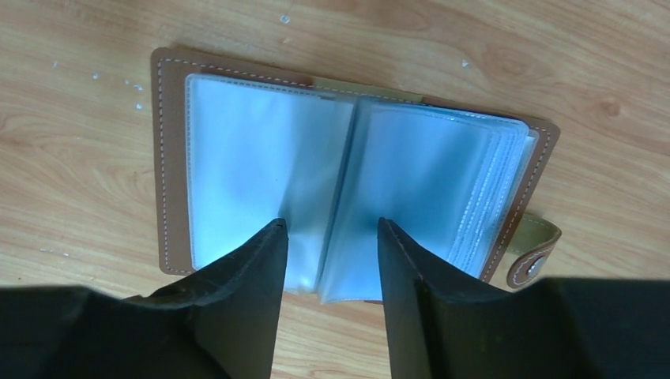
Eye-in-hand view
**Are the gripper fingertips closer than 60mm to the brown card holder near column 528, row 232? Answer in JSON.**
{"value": false}

